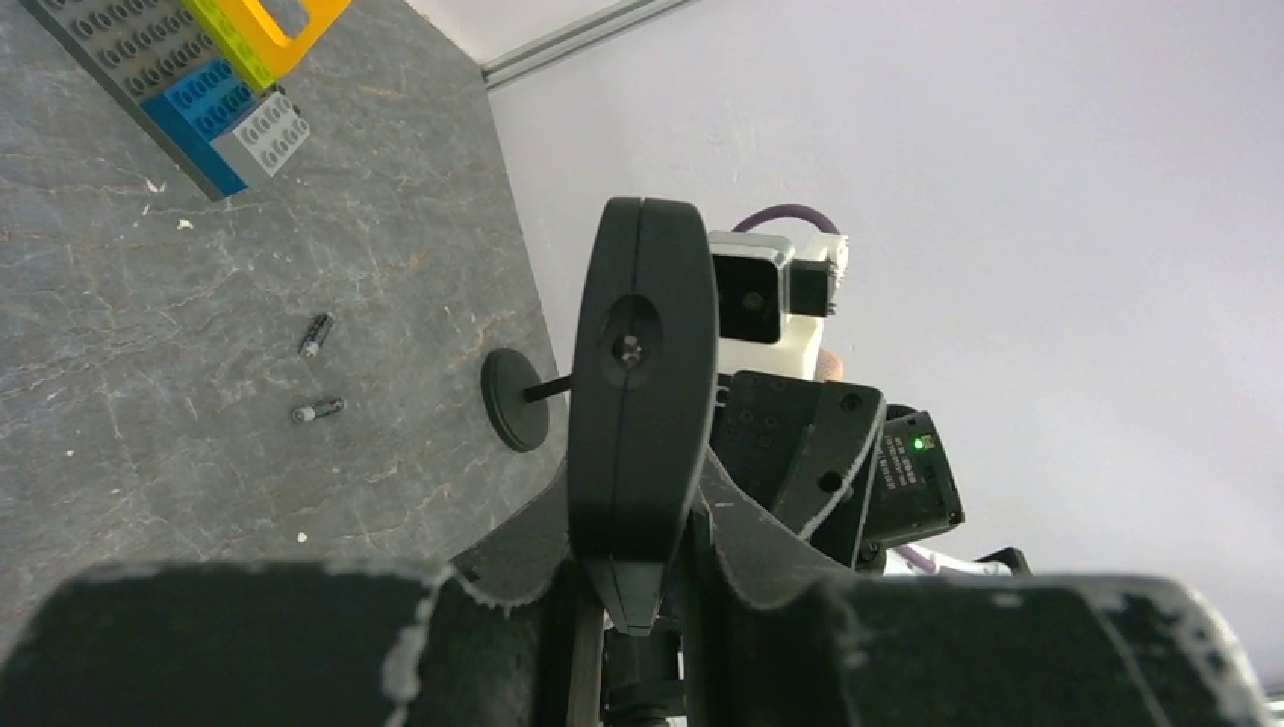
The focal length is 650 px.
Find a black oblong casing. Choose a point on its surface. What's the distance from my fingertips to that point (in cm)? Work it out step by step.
Where the fingertips would meet: pixel (642, 450), depth ≈ 14.9 cm
Black oblong casing: pixel (644, 405), depth ≈ 7.2 cm
Ahead = object depth - fingertip depth = 7.2 - 14.9 = -7.7 cm
Right of the fingertips ≈ 0.1 cm
Down from the fingertips ≈ -1.5 cm
Straight-line distance = √(ahead² + right² + down²) = √((-7.7)² + 0.1² + (-1.5)²) = 7.8 cm
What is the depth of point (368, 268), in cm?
54.4
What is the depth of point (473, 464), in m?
0.611
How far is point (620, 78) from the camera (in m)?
0.922
